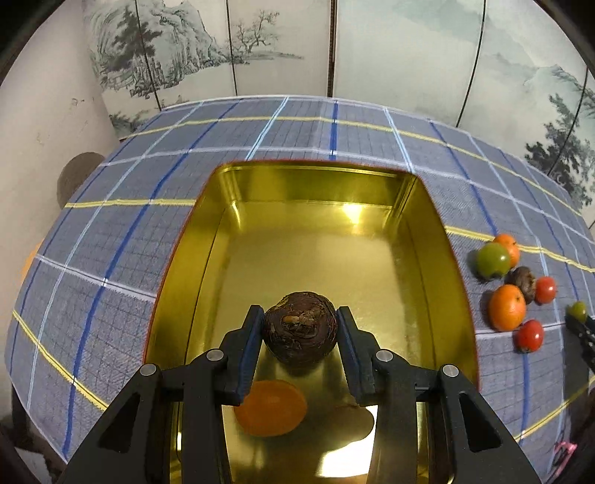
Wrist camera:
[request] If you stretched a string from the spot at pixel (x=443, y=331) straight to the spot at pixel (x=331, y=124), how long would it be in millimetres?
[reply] 321
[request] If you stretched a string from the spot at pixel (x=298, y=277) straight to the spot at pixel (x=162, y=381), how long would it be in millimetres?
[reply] 120
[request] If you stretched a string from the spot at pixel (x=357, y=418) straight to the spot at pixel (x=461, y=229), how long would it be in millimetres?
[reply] 206
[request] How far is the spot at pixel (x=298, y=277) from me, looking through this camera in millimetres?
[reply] 168
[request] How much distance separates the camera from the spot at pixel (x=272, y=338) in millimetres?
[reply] 101
